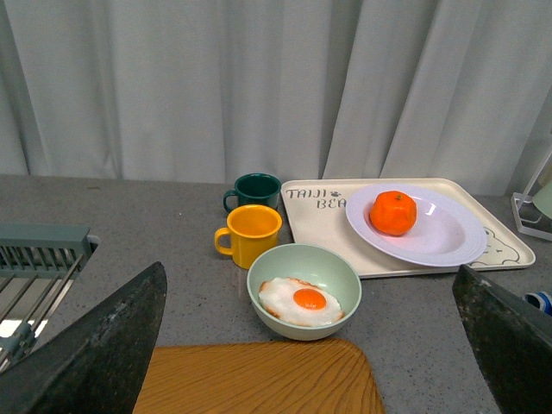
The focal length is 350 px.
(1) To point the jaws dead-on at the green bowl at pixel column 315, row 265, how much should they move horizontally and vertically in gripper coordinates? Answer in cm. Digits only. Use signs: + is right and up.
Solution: (4.3, -22.4)
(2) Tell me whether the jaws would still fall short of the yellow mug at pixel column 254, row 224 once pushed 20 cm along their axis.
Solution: yes
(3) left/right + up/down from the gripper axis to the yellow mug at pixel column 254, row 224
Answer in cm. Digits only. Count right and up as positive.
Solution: (-4.1, -20.5)
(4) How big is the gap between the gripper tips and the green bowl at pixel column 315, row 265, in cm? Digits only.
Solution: 36.4
